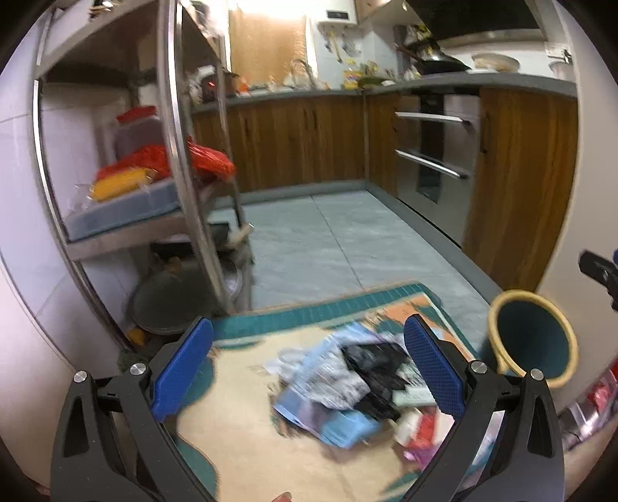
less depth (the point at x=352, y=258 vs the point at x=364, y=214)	the point at x=352, y=258
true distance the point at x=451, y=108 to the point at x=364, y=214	84.0cm
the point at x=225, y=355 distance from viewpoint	38.3cm
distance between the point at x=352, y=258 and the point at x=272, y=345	69.0cm
